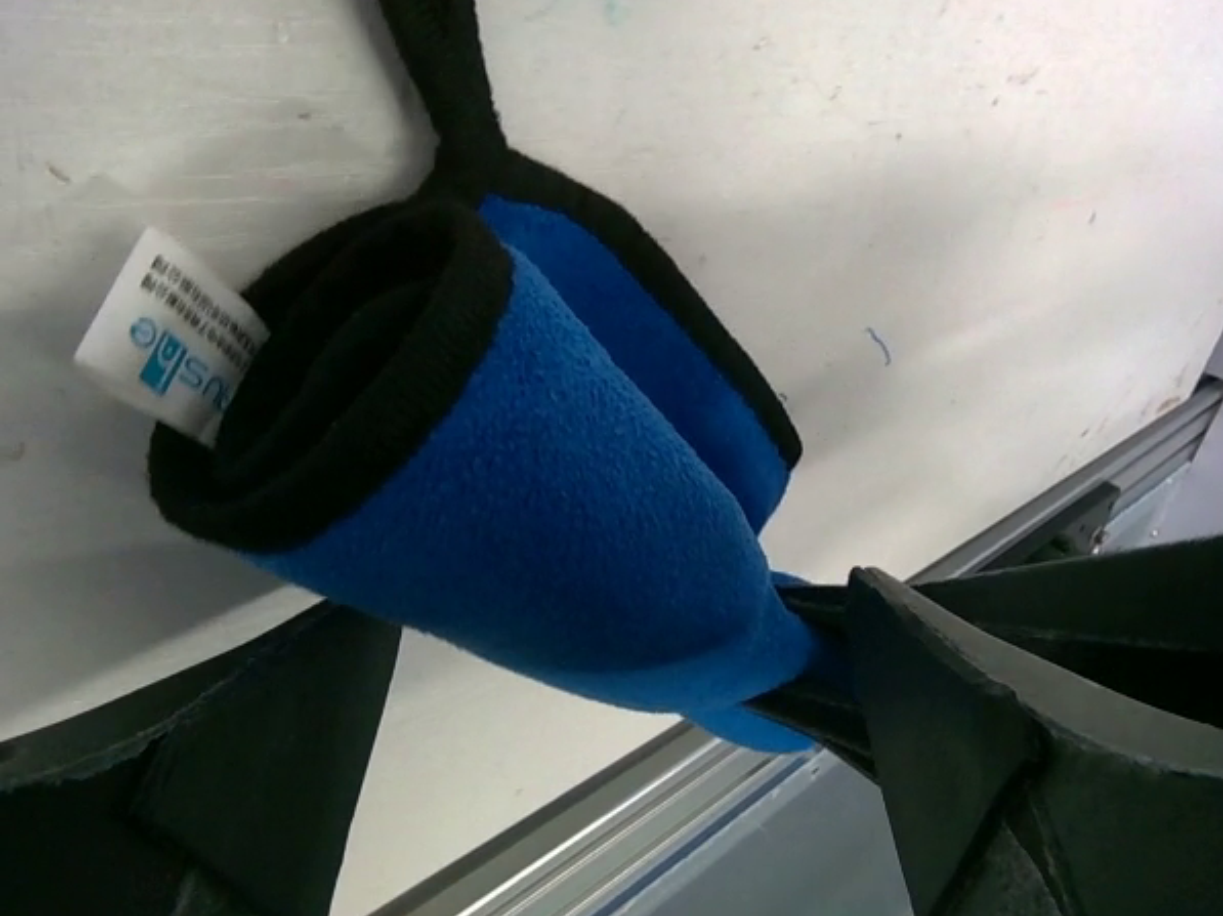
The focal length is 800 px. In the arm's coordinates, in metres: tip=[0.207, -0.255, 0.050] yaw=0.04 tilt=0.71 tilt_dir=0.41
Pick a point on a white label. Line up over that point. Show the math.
White label: pixel (171, 343)
Going straight down, the gripper lands at: (506, 470)
Error right in the image ≈ -0.053 m
Error up in the image ≈ 0.052 m
Image right, in the arm's axes = (cos(yaw), sin(yaw)) = (cos(0.04), sin(0.04)) = (0.999, 0.040)
Image up, in the arm's axes = (-sin(yaw), cos(yaw)) = (-0.040, 0.999)
Move = error right · image right + error up · image up = -0.053 · (0.999, 0.040) + 0.052 · (-0.040, 0.999) = (-0.055, 0.050) m
Target = tip + move = (0.207, -0.255) + (-0.055, 0.050) = (0.152, -0.205) m
Length of the move = √((-0.055)² + 0.050²) = 0.074 m
Lined up before the move (within 0.02 m)? 0.074 ≥ 0.02, so no
